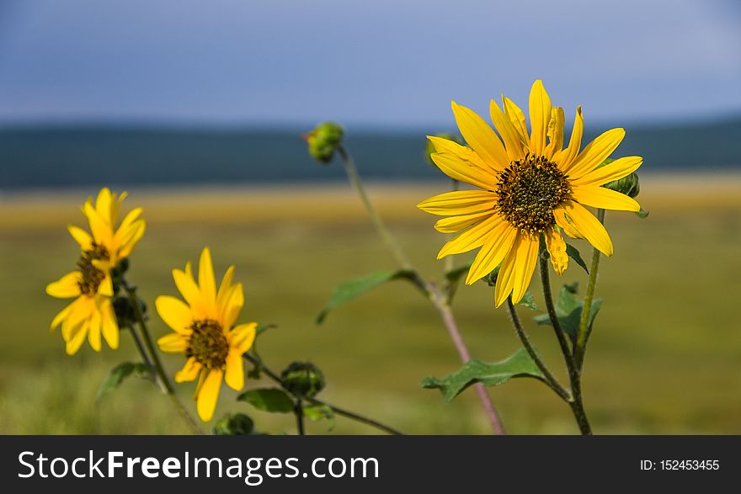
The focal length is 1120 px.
Between the flower disc florets at pixel <531, 193> and the green flower bud at pixel <303, 379>, the one more in the foreground is the flower disc florets.
The z-distance from the camera to the yellow petal at pixel <459, 203> is 38.4 centimetres.
Between the green leaf at pixel <484, 374> and the green stem at pixel <425, 287>, the one closer to the camera is the green leaf.
distance from the flower disc florets at pixel <531, 193> to the yellow petal at pixel <459, 203> is roughly 2.5 centimetres
The camera sees the point at <504, 243> at a depth of 38.3 centimetres.
Along the camera's viewing axis, the point at <585, 163> is 38.0 centimetres out.
The direct distance between the green flower bud at pixel <303, 379> and the green stem at pixel <425, 287> works out to 9.8 centimetres.
